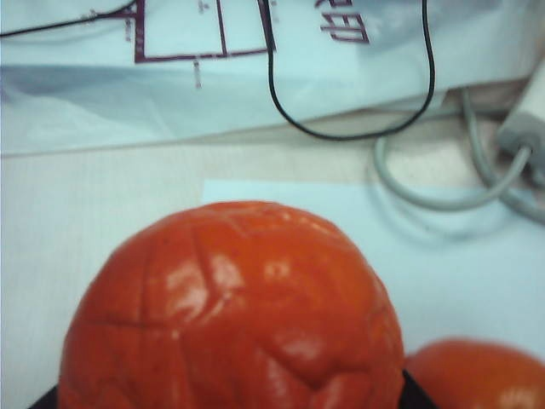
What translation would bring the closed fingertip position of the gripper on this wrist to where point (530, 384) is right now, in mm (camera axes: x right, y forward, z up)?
(90, 28, -21)

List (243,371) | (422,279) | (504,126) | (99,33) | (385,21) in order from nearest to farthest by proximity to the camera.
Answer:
(243,371)
(422,279)
(504,126)
(99,33)
(385,21)

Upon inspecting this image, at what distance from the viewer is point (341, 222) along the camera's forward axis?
0.231 meters

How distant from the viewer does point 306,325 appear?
2.60 inches

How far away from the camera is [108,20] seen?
0.276 meters

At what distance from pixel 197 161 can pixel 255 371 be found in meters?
0.200

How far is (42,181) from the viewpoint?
233 mm

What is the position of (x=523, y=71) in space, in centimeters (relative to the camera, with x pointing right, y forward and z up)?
(17.1, 26.9, 9.2)

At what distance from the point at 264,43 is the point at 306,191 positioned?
11.2cm

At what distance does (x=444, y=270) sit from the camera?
21.9cm

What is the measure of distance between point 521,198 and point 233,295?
0.243 metres

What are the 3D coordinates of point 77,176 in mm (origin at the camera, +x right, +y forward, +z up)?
(-121, 237, 16)

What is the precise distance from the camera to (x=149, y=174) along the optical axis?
24.1cm

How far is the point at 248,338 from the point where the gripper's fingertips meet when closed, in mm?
35

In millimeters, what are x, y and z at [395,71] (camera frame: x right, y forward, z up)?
(78, 258, 88)

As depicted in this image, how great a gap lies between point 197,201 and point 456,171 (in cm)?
17.0

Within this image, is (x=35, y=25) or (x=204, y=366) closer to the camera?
(x=204, y=366)

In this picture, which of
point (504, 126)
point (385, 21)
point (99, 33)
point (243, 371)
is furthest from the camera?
point (385, 21)

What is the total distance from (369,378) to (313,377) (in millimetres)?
13

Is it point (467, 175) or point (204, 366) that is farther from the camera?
point (467, 175)

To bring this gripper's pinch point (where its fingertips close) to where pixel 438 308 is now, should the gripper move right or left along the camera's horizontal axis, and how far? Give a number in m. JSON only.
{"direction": "right", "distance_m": 0.094}

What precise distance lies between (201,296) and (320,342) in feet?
0.071

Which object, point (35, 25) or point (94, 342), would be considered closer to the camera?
point (94, 342)

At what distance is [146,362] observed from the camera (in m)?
0.064

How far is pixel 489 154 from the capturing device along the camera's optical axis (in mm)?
265

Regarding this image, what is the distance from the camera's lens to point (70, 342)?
0.077 m

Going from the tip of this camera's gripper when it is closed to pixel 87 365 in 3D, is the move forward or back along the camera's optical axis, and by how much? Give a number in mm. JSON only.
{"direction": "back", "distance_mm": 24}
